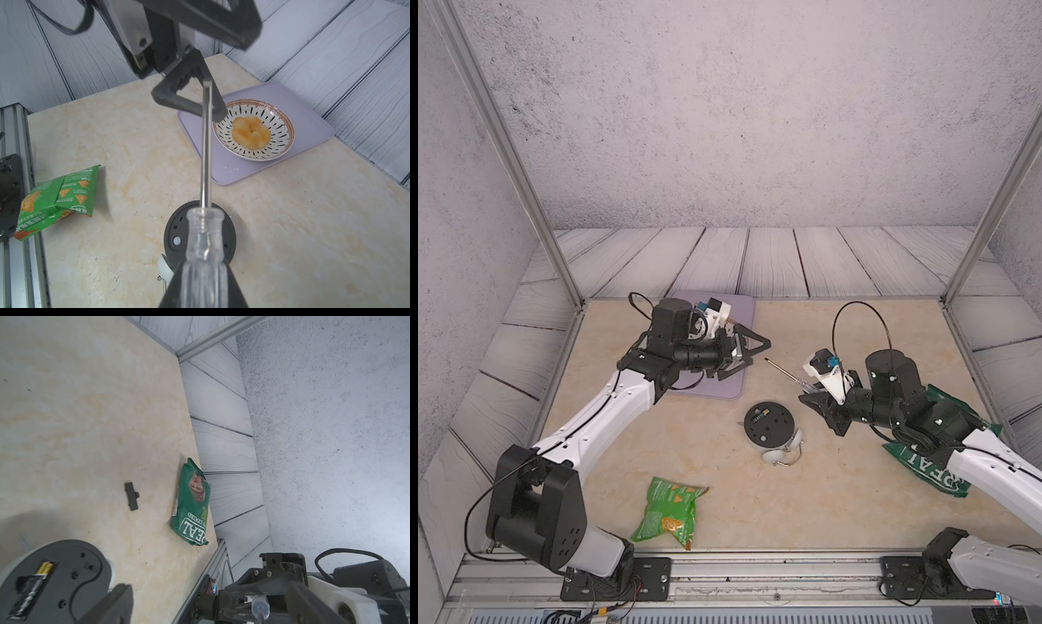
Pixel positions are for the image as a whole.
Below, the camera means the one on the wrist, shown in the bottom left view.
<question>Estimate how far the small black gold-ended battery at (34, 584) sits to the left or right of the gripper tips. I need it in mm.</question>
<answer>For the small black gold-ended battery at (34, 584): 177 mm left.</answer>
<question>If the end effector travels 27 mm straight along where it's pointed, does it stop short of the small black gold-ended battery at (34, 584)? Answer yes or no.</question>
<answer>Yes.</answer>
